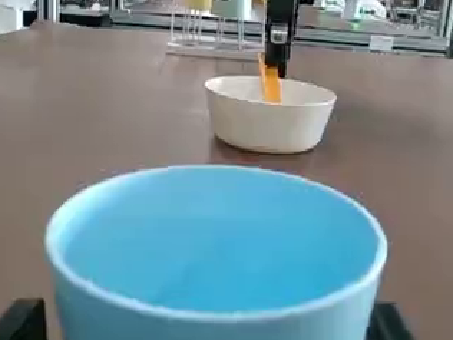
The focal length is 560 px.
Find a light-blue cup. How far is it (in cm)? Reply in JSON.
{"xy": [215, 286], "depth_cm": 16.4}
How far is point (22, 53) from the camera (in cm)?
88.1
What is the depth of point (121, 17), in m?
1.807
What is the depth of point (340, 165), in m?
0.455
